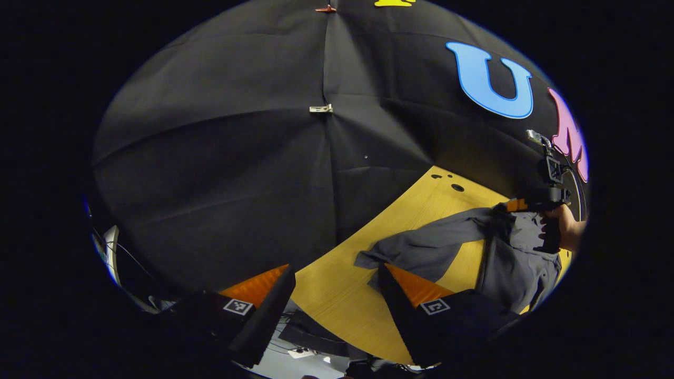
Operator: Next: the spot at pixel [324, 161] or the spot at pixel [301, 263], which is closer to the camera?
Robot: That would be the spot at pixel [324, 161].
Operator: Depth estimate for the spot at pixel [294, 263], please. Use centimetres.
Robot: Close to 75.7 centimetres.
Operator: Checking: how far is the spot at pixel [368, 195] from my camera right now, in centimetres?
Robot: About 80.6 centimetres.
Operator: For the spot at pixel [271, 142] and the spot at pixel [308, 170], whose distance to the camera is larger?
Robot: It would be the spot at pixel [308, 170].
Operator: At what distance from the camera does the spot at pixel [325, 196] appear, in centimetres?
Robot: Depth: 73.6 centimetres.
